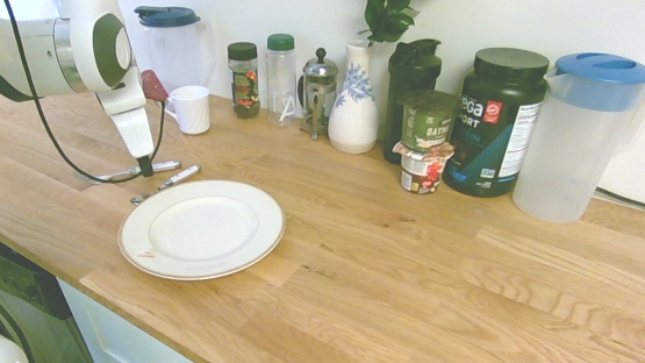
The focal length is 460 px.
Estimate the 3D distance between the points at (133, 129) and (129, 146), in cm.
2.8
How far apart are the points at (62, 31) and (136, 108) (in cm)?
15.4
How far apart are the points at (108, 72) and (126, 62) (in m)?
0.043
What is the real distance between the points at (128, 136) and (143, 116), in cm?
3.9
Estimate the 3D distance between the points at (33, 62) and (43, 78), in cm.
2.1
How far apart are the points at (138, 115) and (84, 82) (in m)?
0.112
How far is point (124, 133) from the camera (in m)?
0.701
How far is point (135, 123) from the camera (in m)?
0.701
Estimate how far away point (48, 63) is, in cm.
57.2
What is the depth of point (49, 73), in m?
0.580
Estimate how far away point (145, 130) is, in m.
0.713
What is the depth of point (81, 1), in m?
0.586
